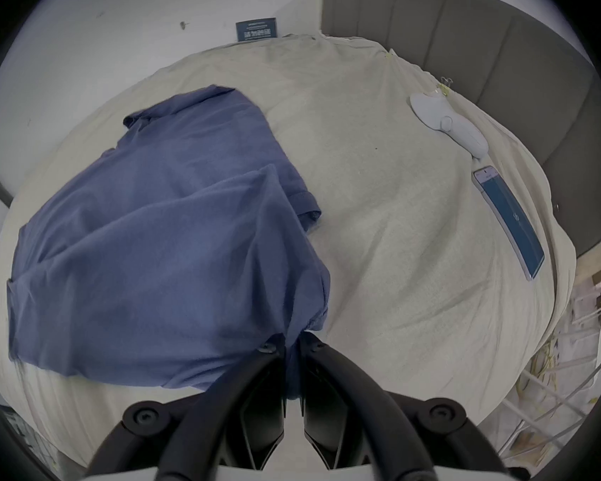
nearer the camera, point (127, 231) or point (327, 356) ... point (327, 356)
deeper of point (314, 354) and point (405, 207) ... point (405, 207)
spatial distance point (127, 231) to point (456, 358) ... 10.5 inches
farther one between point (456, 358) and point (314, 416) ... point (456, 358)
